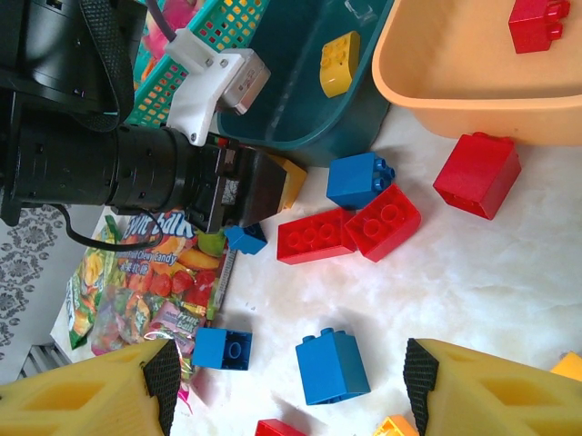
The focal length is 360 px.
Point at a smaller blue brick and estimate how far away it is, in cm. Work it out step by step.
Location: (221, 349)
Edge pixels: (195, 346), (249, 352)
Span in pixels = √((249 − 195)² + (352 − 346)²) = 54 px
Actual span ≈ 4.7 cm
Depth = focal length × actual span / span in pixels = 360 × 4.7 / 54 = 31.3 cm
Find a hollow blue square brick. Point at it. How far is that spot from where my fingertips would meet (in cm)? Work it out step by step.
Where the fingertips would meet: pixel (293, 356), depth ≈ 9.3 cm
Hollow blue square brick: pixel (332, 370), depth ≈ 22.6 cm
Ahead = object depth − fingertip depth = 22.6 − 9.3 = 13.3 cm
Right of the fingertips ≈ 2.5 cm
Down from the fingertips ≈ 5.9 cm
Distance = √(ahead² + right² + down²) = √(13.3² + 2.5² + 5.9²) = 14.8 cm
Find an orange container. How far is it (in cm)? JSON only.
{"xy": [447, 64], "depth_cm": 28.0}
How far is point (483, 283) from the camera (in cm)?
21.6
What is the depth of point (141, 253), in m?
0.380
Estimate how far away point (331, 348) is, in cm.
23.1
